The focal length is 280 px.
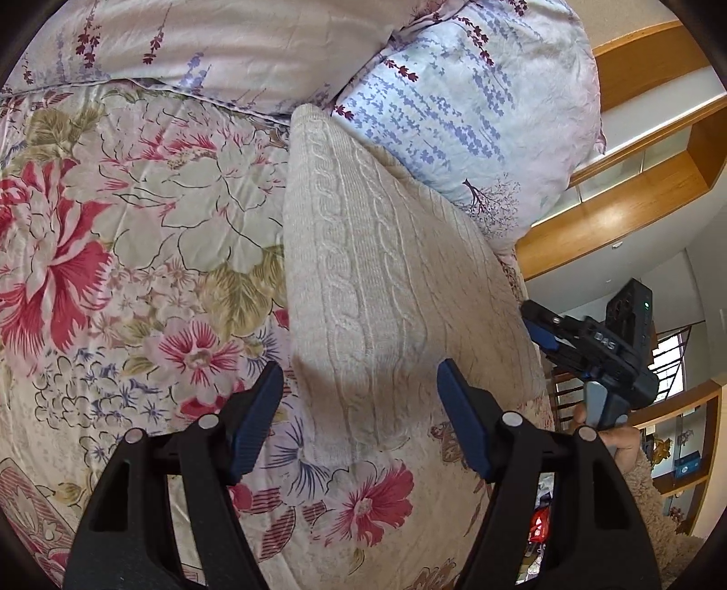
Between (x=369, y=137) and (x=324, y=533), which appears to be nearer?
(x=324, y=533)

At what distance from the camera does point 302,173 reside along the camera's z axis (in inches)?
6.20

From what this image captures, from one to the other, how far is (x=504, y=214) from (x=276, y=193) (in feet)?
0.966

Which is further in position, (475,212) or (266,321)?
(475,212)

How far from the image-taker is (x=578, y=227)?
3.948ft

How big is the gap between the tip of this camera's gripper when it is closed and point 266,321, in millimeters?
57

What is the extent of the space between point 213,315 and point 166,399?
0.158 ft

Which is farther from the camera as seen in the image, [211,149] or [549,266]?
[549,266]

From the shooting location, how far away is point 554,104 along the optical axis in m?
0.219

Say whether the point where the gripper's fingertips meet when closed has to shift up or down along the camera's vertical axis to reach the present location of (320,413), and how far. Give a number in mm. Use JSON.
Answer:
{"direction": "down", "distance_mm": 20}

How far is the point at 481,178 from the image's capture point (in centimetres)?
27.4

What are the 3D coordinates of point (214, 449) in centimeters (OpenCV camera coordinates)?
(-4.3, 4.4, 6.4)

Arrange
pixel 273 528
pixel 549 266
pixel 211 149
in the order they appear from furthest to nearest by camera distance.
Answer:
pixel 549 266
pixel 211 149
pixel 273 528

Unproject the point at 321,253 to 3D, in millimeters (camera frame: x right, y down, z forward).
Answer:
(-20, -21, 137)

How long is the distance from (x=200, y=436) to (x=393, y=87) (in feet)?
0.876

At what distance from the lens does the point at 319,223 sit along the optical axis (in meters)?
0.143

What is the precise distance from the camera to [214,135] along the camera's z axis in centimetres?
15.8

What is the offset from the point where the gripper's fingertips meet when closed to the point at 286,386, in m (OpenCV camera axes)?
(-0.039, 0.013, 0.007)

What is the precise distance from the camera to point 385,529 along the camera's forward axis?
0.140 meters

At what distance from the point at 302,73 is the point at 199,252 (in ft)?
0.516

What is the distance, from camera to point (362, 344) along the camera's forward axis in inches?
4.93

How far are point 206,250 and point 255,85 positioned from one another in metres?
0.135

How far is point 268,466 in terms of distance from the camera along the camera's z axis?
11.5 cm

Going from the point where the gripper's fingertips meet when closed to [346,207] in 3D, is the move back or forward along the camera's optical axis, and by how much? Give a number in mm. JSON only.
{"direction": "forward", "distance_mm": 23}

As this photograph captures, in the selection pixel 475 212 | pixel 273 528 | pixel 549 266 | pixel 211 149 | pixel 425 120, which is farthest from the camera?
pixel 549 266

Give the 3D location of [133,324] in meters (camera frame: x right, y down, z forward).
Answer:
(-0.103, 0.013, 0.094)

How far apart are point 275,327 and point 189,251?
62 millimetres
